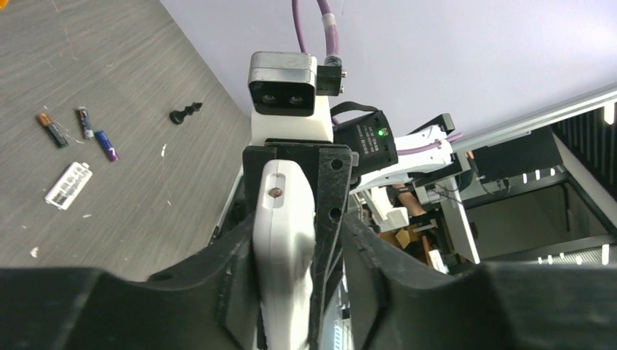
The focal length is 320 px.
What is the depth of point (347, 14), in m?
0.653
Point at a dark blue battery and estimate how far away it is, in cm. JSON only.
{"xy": [101, 138], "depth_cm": 41.4}
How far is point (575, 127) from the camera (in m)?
4.089
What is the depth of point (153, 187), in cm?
47.0
